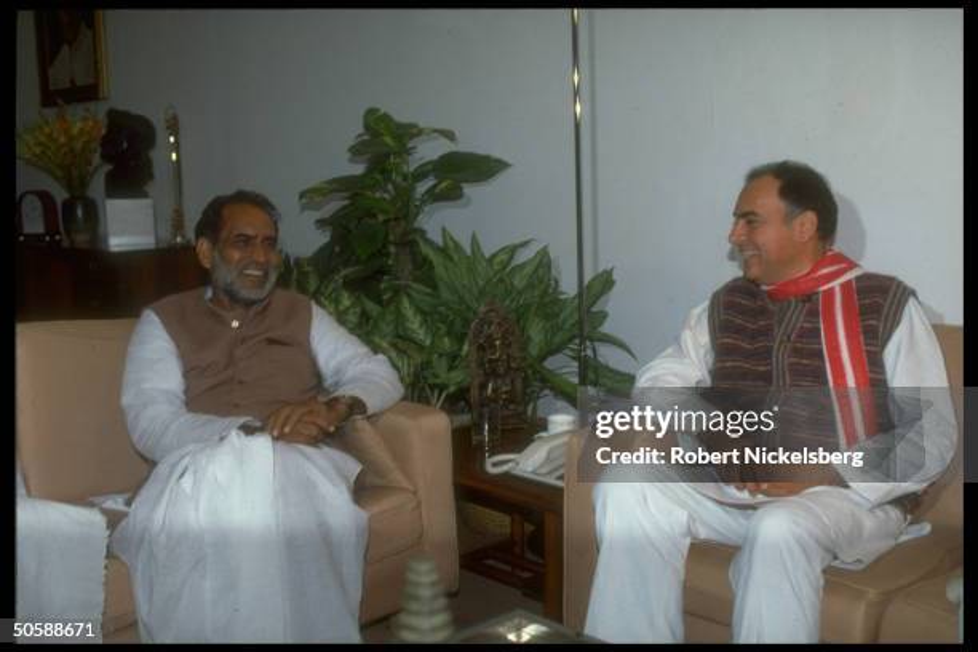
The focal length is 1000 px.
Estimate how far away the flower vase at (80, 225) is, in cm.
341.6
